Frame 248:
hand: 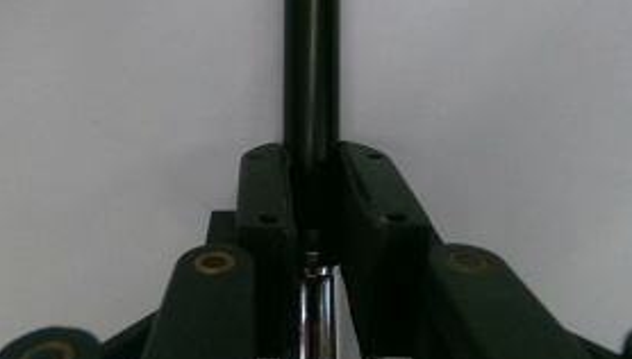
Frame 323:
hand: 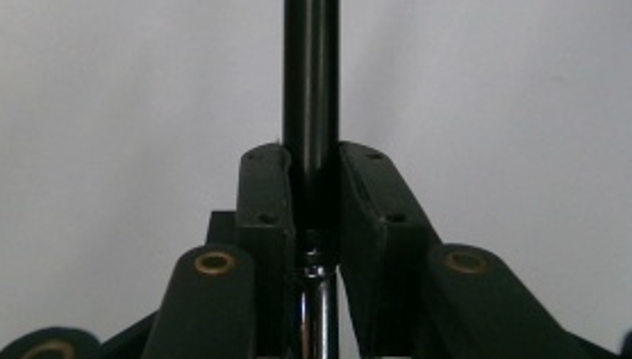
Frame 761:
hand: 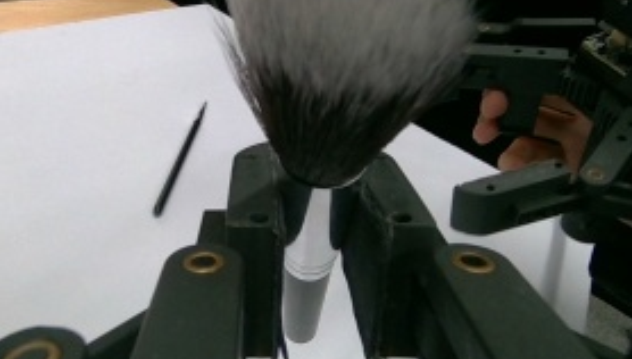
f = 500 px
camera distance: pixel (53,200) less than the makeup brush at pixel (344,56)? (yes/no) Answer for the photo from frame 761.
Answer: No.
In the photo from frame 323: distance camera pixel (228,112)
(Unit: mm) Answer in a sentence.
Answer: From where the picture was taken, pixel (228,112) is about 179 mm away.
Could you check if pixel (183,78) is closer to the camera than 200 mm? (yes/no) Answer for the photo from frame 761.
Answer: No.
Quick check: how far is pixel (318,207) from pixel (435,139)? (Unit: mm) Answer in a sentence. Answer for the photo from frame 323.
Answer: The actual distance between pixel (318,207) and pixel (435,139) is close to 100 mm.
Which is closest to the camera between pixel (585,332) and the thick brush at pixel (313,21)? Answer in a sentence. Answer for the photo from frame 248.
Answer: Pixel (585,332) and the thick brush at pixel (313,21) differ in depth, and the closer of them is the thick brush at pixel (313,21).
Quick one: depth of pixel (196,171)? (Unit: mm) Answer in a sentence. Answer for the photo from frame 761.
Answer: The estimated depth of pixel (196,171) from the camera is 347 mm.
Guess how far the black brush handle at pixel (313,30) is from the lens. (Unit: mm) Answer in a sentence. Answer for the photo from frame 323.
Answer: Measured from the camera, the black brush handle at pixel (313,30) is 86 mm away.
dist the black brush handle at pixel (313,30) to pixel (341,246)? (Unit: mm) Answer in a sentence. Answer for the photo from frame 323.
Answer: The vector from the black brush handle at pixel (313,30) to pixel (341,246) has a length of 39 mm.
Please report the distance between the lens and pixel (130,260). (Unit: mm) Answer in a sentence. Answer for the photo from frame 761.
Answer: From the lens, pixel (130,260) is about 265 mm away.
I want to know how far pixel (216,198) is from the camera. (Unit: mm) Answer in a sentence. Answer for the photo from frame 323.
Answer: The camera is separated from pixel (216,198) by 170 mm.
